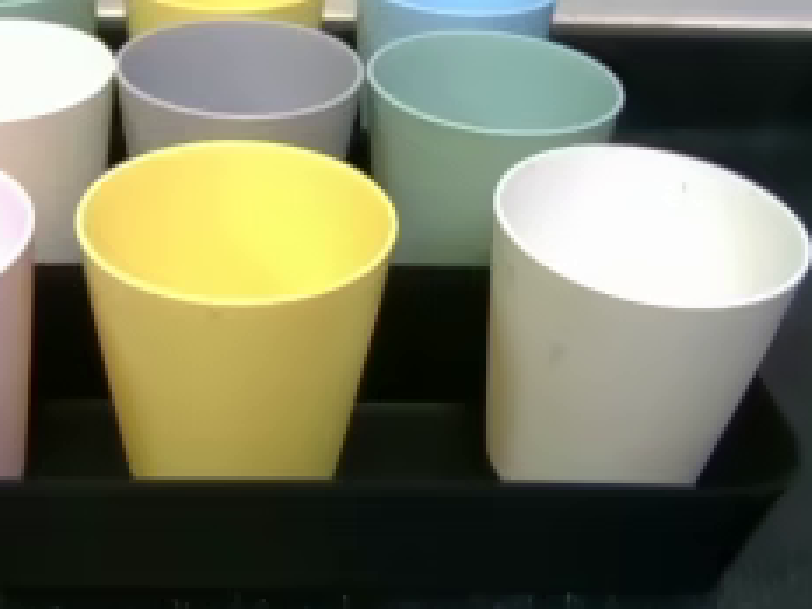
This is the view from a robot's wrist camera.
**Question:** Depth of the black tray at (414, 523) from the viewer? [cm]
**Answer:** 28.2

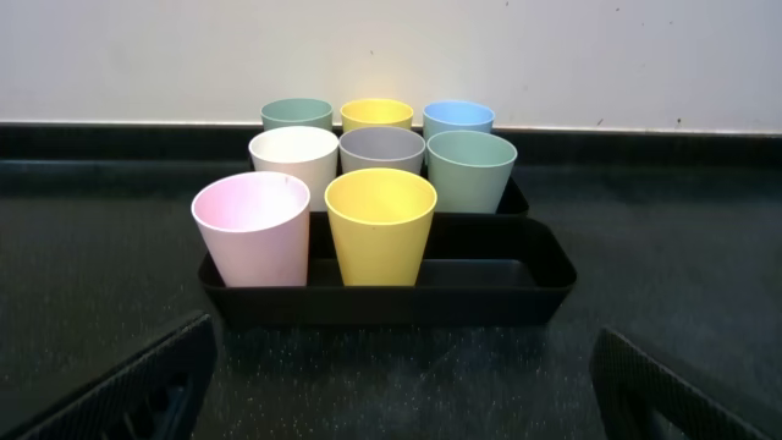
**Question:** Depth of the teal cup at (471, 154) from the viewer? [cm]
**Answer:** 39.8

